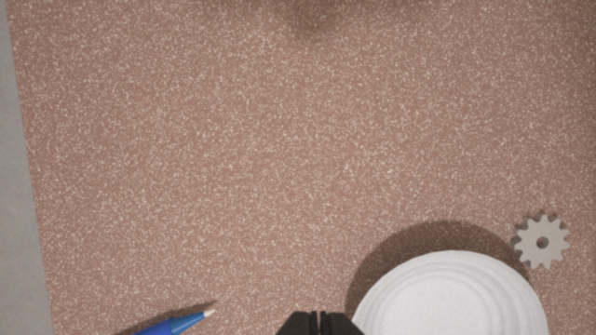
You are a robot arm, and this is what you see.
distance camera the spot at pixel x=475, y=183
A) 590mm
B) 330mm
B
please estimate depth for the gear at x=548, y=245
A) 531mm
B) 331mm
B
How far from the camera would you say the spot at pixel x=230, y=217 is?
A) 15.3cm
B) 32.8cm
B
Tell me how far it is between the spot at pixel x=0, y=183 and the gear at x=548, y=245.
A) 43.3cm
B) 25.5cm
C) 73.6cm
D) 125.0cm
D
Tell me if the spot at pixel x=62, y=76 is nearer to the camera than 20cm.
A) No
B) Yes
A
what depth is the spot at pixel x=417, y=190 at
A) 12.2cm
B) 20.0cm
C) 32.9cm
C
